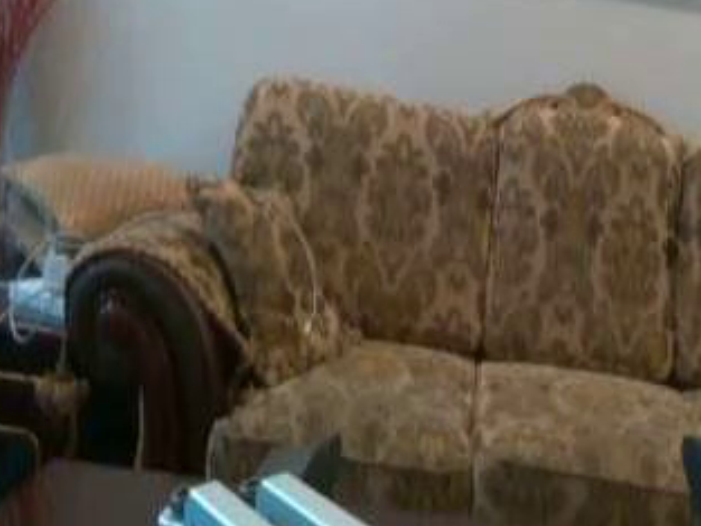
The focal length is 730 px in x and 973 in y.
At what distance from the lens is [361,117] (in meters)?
2.052

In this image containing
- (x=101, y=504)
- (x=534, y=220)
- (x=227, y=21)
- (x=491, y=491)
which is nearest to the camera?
(x=101, y=504)

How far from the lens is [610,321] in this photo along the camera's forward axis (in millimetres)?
1897

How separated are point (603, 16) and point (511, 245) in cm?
67.5

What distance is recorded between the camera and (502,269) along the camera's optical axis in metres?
1.967

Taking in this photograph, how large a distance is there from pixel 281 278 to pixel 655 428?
34.07 inches

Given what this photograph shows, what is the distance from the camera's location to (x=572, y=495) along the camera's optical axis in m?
1.370

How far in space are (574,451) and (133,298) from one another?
911 millimetres

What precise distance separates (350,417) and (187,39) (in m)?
1.275

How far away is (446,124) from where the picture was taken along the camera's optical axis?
80.16 inches

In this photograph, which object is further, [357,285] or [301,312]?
[357,285]

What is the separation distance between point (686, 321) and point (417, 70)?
99.2cm

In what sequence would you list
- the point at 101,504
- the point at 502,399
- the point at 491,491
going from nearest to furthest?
the point at 101,504 → the point at 491,491 → the point at 502,399

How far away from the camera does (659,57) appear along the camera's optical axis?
2.148m

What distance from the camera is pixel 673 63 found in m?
2.142

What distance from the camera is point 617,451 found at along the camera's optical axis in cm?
139.5

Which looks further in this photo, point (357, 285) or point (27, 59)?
point (27, 59)

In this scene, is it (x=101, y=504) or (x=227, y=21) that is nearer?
(x=101, y=504)

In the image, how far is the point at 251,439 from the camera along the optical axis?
148.8cm

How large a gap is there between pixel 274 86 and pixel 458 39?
0.585 m

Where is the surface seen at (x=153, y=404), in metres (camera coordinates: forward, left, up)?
(1.558, 0.384, -0.208)

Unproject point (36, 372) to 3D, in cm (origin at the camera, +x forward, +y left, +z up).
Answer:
(170.4, 65.7, -17.1)

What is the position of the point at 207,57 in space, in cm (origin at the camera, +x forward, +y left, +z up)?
(238.0, 44.0, 49.1)
